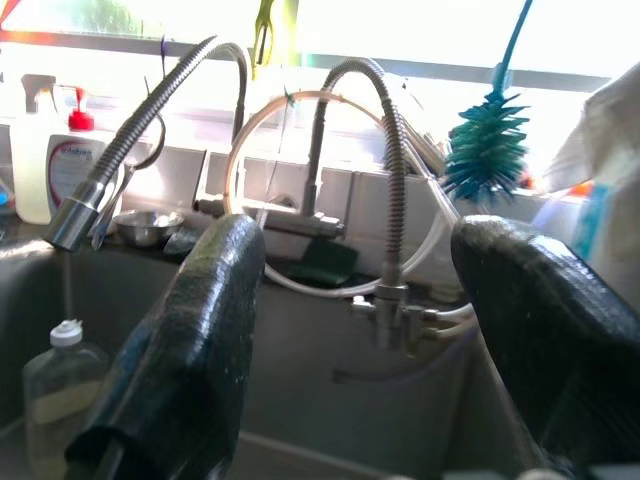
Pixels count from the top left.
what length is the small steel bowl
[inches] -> About 3.2 inches
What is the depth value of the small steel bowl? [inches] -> About 19.7 inches
